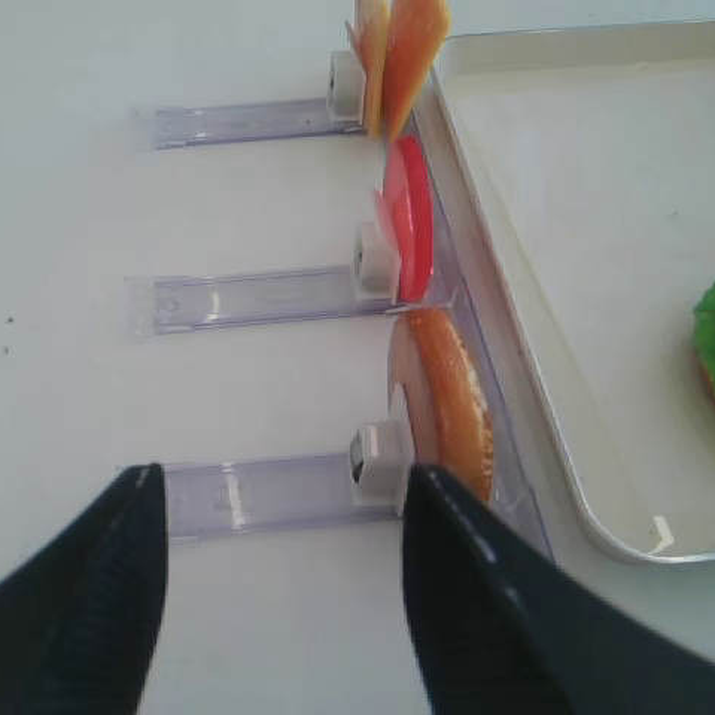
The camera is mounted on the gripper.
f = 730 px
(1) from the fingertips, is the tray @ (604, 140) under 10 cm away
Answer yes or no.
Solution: No
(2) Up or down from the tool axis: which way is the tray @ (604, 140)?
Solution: Up
